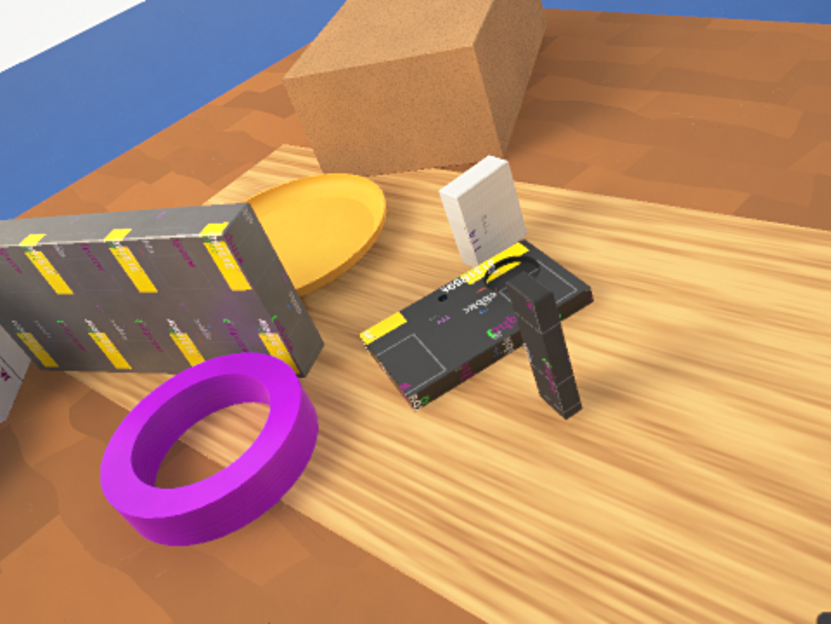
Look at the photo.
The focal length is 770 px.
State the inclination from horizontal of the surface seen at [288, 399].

0 deg

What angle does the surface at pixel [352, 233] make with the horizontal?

0 deg

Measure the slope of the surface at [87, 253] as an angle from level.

90 deg

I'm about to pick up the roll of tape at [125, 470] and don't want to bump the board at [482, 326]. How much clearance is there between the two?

4 cm

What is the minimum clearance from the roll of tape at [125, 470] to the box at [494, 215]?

13 cm

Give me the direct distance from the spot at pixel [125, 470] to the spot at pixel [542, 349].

22 cm

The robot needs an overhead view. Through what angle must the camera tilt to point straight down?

53 deg

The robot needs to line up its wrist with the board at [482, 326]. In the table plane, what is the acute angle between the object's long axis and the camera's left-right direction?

27 deg

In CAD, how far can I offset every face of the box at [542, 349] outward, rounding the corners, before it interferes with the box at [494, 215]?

11 cm

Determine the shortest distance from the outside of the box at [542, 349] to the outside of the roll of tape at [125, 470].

12 cm

